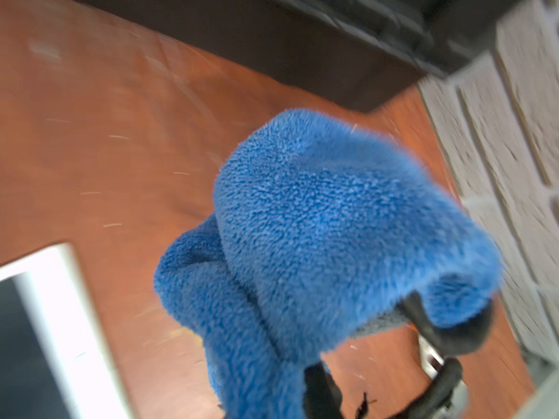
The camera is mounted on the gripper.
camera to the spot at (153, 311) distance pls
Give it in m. ~0.194 m
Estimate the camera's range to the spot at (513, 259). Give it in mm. ~303 mm
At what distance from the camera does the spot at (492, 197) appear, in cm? ~29.9 cm
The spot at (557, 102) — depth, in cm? ~22.1 cm
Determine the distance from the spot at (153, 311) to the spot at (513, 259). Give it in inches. ~17.0 in
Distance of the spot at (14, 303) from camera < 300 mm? Yep
